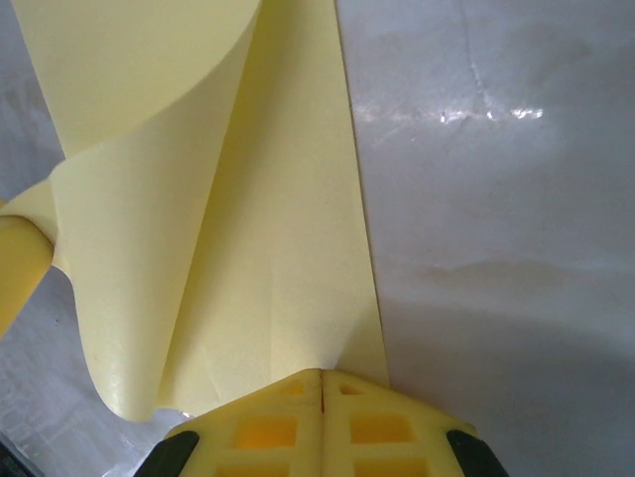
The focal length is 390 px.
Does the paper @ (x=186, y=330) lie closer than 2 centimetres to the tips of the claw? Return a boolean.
False
